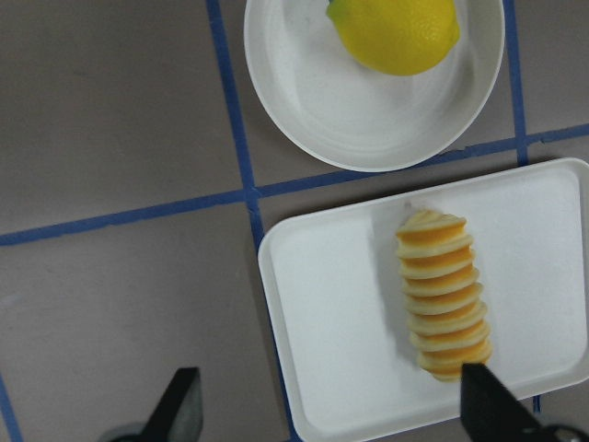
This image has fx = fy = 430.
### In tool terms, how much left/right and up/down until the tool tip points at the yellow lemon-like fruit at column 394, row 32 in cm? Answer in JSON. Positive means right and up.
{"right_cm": 5.3, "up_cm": 16.9}

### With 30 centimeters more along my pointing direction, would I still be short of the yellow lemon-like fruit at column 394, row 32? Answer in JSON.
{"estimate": false}

